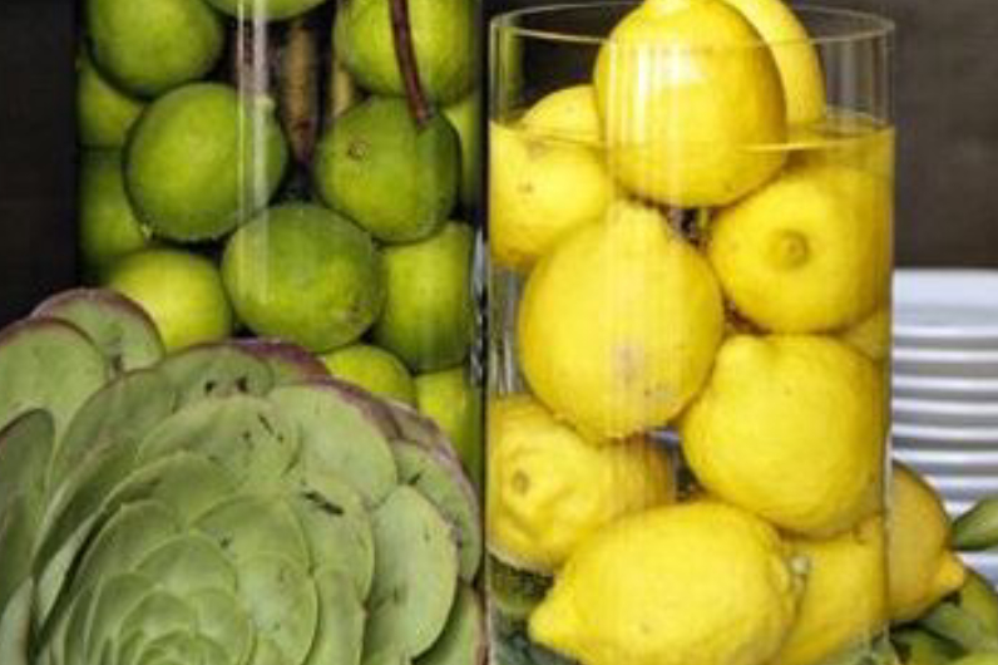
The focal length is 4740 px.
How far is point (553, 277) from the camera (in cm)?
164.4
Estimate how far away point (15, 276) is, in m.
1.759
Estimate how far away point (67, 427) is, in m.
1.646
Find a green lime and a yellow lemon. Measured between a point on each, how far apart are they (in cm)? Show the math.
Green lime: at (204, 161), depth ~ 167.0 cm
Yellow lemon: at (672, 600), depth ~ 160.3 cm
Difference in the image plane ~ 21.6 cm
Depth difference = 167.0 - 160.3 = 6.7 cm
Total distance = sqrt(difference in the image plane**2 + depth difference**2) = sqrt(21.6**2 + 6.7**2) = 22.6 cm
